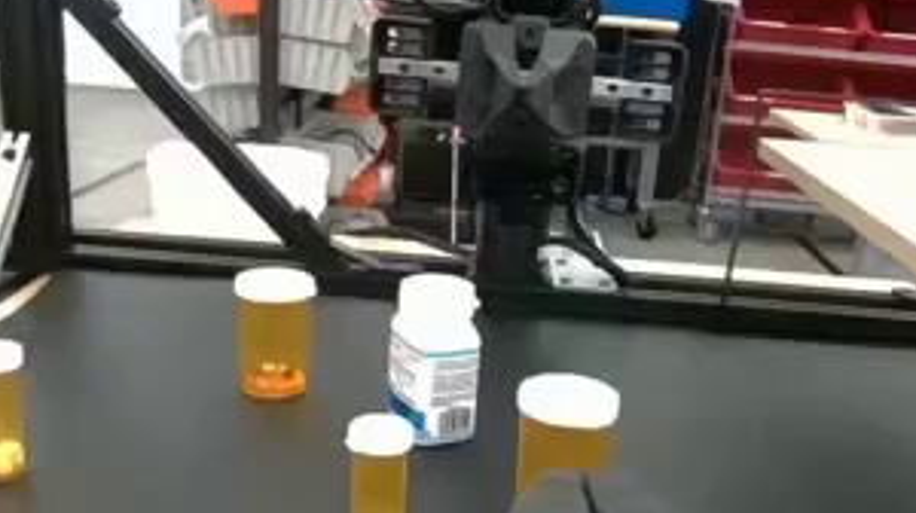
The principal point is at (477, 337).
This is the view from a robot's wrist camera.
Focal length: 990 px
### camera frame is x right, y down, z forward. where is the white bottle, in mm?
(-25, -1, 512)

